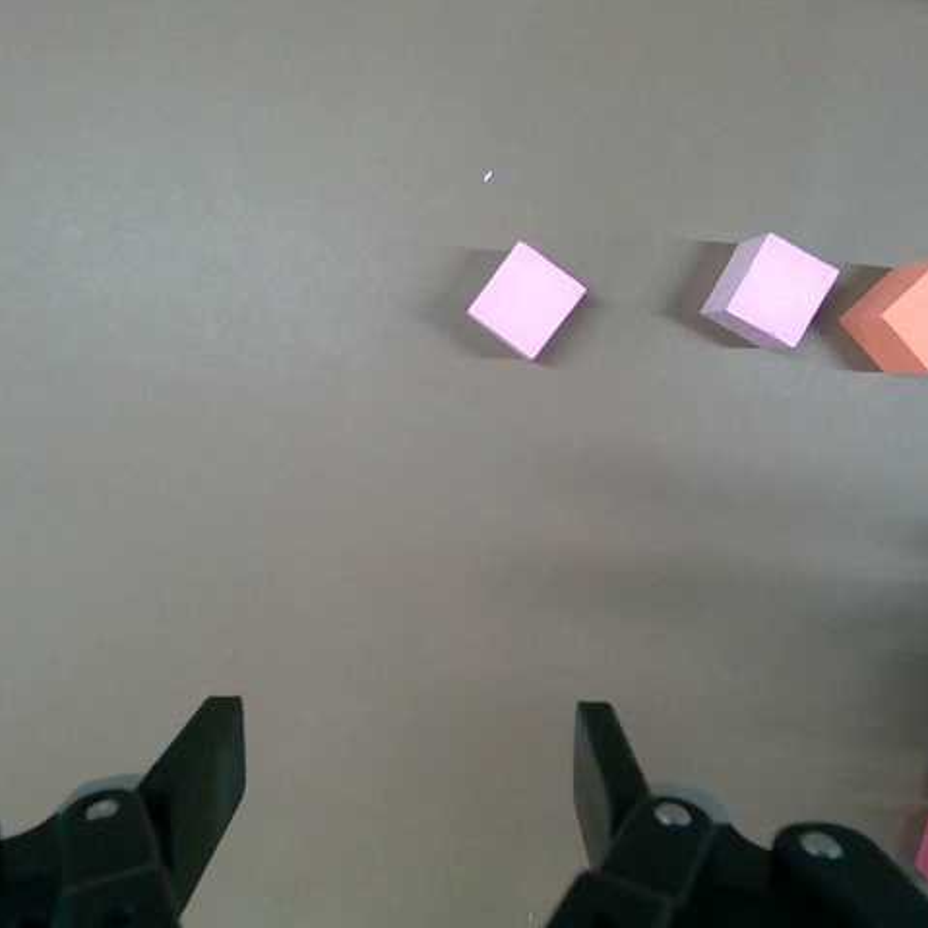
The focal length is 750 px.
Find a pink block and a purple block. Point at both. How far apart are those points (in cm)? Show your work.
Pink block: pixel (529, 297), depth ≈ 54.0 cm
Purple block: pixel (766, 299), depth ≈ 54.3 cm
Offset across the image ≈ 17.2 cm
Depth offset = 54.3 − 54.0 = 0.3 cm
Straight-line distance = √(offset across the image² + depth offset²) = √(17.2² + 0.3²) = 17.2 cm
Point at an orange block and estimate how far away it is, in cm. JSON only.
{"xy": [921, 312], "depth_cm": 54.4}
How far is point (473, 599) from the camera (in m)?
0.636
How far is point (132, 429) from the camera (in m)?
0.612
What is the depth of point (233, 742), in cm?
15.5
